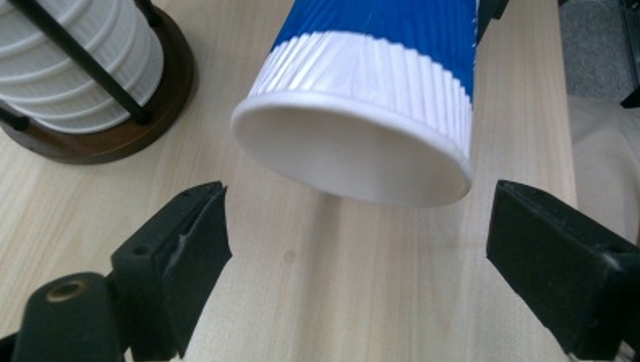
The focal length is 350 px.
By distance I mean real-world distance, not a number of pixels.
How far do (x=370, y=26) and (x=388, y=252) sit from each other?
12.2cm

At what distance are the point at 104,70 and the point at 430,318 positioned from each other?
0.186 m

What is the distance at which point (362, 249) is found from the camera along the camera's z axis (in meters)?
0.180

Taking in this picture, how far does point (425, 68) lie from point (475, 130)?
136mm

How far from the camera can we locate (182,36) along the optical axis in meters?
0.210

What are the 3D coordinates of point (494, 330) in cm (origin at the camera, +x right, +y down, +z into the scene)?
(8.5, 7.2, 16.8)

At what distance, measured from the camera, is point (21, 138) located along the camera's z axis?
186mm

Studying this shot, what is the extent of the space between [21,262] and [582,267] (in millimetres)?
227

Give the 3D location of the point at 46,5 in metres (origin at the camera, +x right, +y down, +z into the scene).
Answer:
(-0.096, -0.062, 0.124)

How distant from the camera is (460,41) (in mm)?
95

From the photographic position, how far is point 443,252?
180mm

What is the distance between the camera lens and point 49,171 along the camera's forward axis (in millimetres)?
191

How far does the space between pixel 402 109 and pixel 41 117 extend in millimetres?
179

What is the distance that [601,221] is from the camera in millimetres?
265

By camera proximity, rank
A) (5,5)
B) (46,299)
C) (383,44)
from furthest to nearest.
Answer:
(5,5), (383,44), (46,299)

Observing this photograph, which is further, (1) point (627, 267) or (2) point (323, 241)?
(2) point (323, 241)

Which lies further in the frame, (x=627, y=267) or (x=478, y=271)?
(x=478, y=271)

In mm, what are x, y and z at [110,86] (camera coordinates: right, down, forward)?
(-93, -42, 157)

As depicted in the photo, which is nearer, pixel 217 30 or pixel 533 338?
pixel 533 338

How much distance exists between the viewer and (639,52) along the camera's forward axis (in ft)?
3.049

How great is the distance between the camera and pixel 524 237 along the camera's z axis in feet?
0.268

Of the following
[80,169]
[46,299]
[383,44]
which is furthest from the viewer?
[80,169]

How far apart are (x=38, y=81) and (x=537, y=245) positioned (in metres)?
0.188
